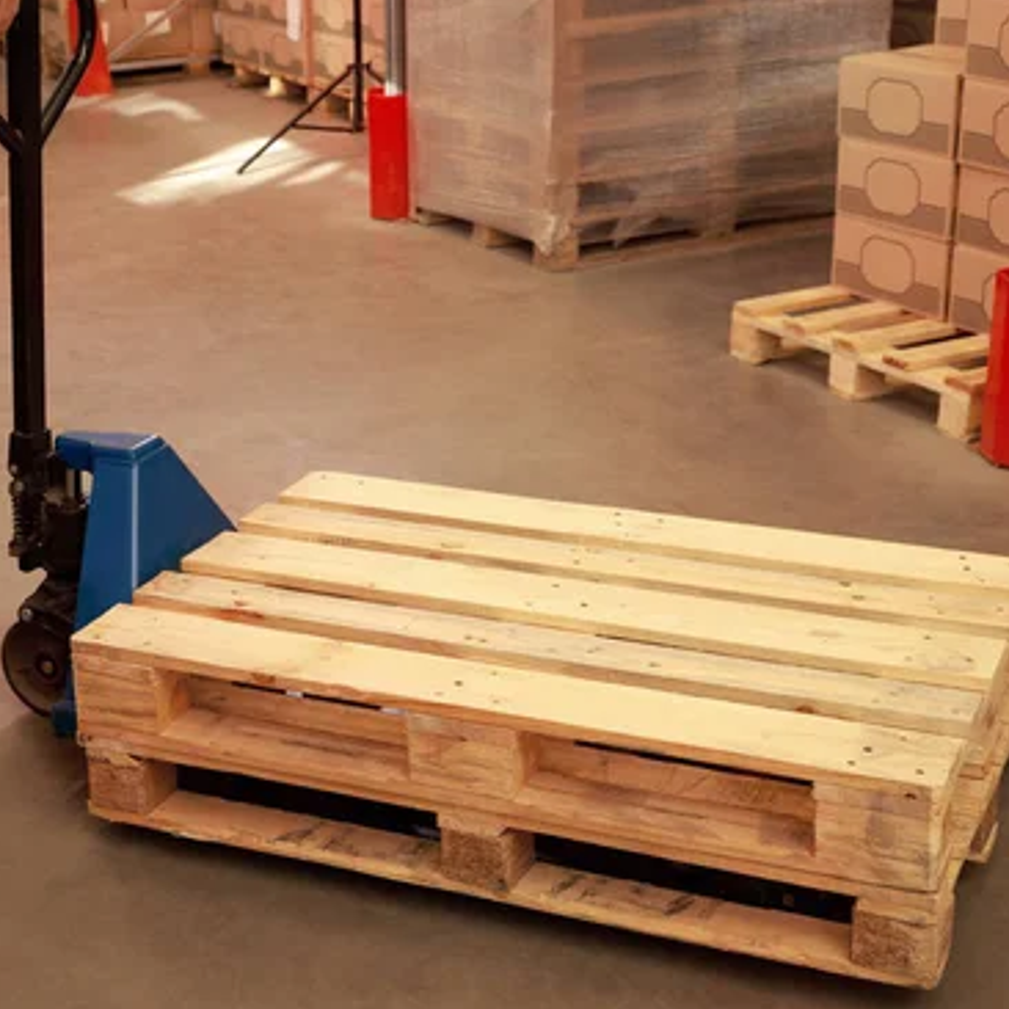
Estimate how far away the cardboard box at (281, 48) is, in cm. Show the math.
Edge pixels: (258, 21), (306, 82)
True size ~ 39.2 cm
Size in pixels = sqrt((306 - 258)**2 + (82 - 21)**2) = 78 px
Focal length ~ 2040 px
Distance from the camera = focal length * true size / size in pixels = 2040 * 39.2 / 78 = 1025.2 cm
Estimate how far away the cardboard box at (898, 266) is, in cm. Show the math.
Edge pixels: (832, 248), (949, 281)
True size ~ 34.1 cm
Size in pixels = sqrt((949 - 832)**2 + (281 - 248)**2) = 122 px
Distance from the camera = focal length * true size / size in pixels = 2040 * 34.1 / 122 = 570.2 cm
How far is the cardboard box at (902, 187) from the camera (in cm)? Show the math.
Edge pixels: (835, 174), (955, 201)
True size ~ 33.8 cm
Size in pixels = sqrt((955 - 835)**2 + (201 - 174)**2) = 123 px
Distance from the camera = focal length * true size / size in pixels = 2040 * 33.8 / 123 = 560.6 cm
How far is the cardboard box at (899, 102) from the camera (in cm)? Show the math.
Edge pixels: (836, 102), (959, 102)
True size ~ 33.3 cm
Size in pixels = 959 - 836 = 123 px
Distance from the camera = focal length * true size / size in pixels = 2040 * 33.3 / 123 = 552.3 cm
